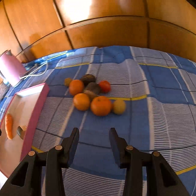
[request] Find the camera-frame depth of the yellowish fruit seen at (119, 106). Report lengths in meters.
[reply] 0.166 meters
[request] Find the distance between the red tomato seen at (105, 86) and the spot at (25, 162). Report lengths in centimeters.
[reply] 19.5 centimeters
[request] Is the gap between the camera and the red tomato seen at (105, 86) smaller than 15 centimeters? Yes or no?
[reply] No
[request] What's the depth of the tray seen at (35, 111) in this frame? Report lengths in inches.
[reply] 7.6 inches
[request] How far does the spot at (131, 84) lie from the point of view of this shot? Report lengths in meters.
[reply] 0.217 meters
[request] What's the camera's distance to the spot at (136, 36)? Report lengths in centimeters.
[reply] 32.9 centimeters
